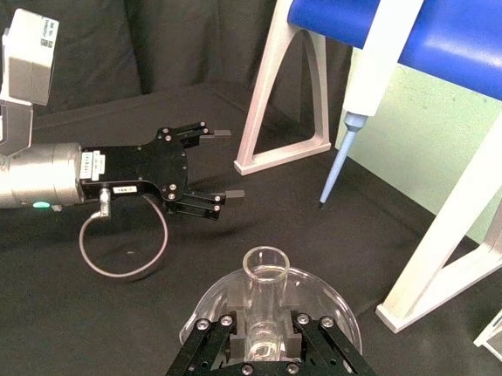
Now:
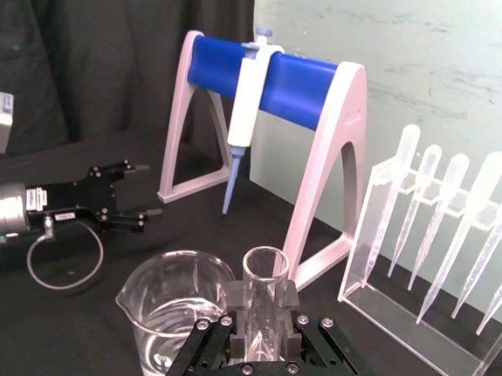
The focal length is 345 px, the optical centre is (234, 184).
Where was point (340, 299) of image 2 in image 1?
[477, 342]
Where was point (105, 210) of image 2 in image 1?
[173, 187]
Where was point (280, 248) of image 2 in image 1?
[387, 252]
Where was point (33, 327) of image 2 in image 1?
[83, 316]
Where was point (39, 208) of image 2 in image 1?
[95, 178]
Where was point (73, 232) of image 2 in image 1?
[134, 203]
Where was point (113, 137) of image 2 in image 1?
[187, 91]
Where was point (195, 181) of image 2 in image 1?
[280, 151]
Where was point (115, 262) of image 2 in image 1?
[181, 245]
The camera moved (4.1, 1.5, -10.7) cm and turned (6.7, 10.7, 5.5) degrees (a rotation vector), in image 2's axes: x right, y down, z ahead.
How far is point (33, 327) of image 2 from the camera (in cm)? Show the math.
In image 1: (83, 316)
Lens distortion: small
Corrected for the turn = (83, 316) rotated by (-6.7, -10.7, -5.5) degrees = (4, 403)
Disparity in y = 403 - 327 = 76 px
Pixels from centre = 403 - 184 = 219 px
Depth = (focal length * move down - pixels from centre * move ahead) / disparity = (345 * 1.5 - 219 * (-10.7)) / 76 = (517.5 - (-2343.3)) / 76 = 2860.8 / 76 = 37.6 cm
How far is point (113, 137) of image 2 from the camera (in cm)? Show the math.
In image 1: (187, 91)
Lens distortion: small
Corrected for the turn = (187, 91) rotated by (-6.7, -10.7, -5.5) degrees = (114, 138)
Disparity in x = 114 - 113 = 1 px, too small to triangulate
Depth: about 84.3 cm
